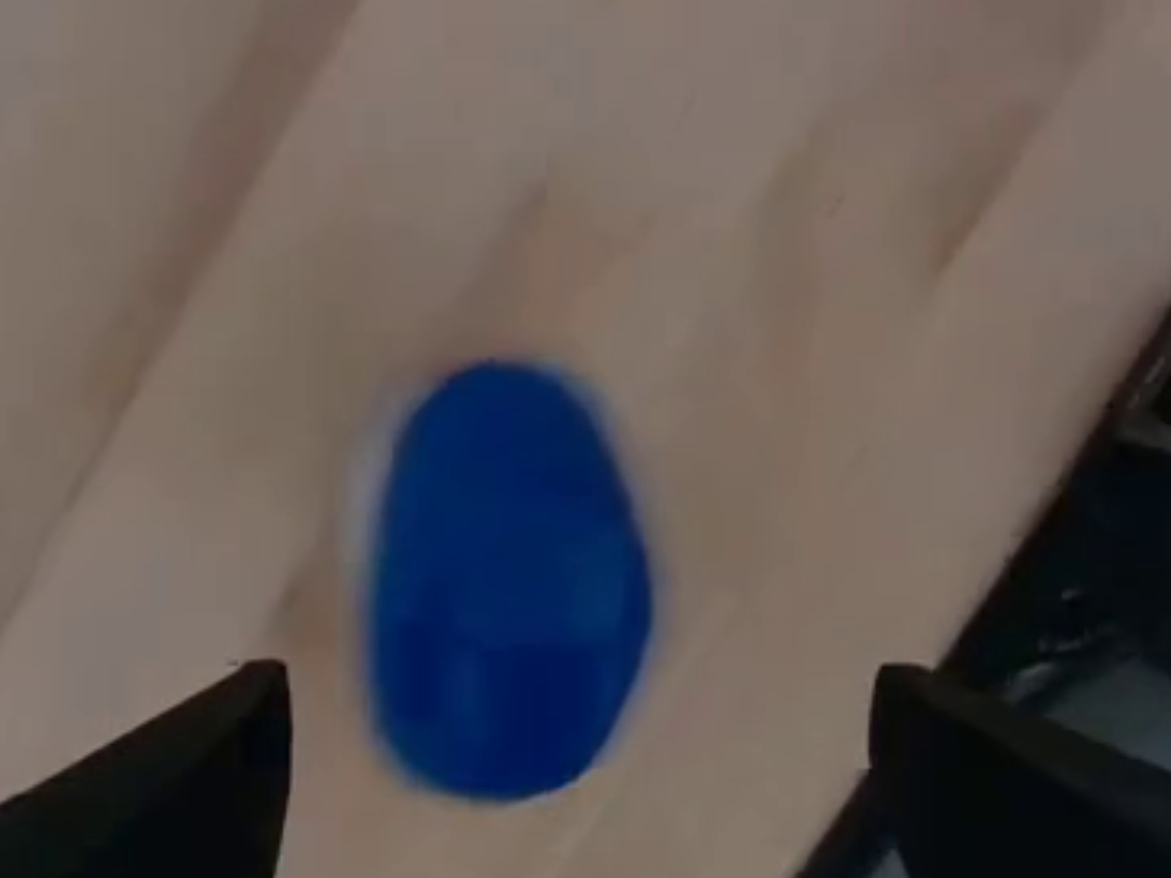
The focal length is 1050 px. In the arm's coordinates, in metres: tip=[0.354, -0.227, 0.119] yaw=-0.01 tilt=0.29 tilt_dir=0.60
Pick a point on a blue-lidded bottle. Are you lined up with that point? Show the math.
Blue-lidded bottle: pixel (503, 577)
Spot straight below the gripper: (528, 638)
Error right in the picture: about -0.002 m
Error up in the picture: about 0.008 m
Picture right, in the arm's axes = (cos(yaw), sin(yaw)) = (cos(-0.01), sin(-0.01)) = (1.000, -0.010)
Picture up, in the arm's axes = (-sin(yaw), cos(yaw)) = (0.010, 1.000)
Move = error right * picture right + error up * picture up = -0.002 * (1.000, -0.010) + 0.008 * (0.010, 1.000) = (-0.002, 0.008) m
Goal = tip + move = (0.354, -0.227) + (-0.002, 0.008) = (0.352, -0.219) m
Distance to move = sqrt((-0.002)^2 + 0.008^2) = 0.008 m
Lined up (within 0.02 m)? 0.008 < 0.02, so yes
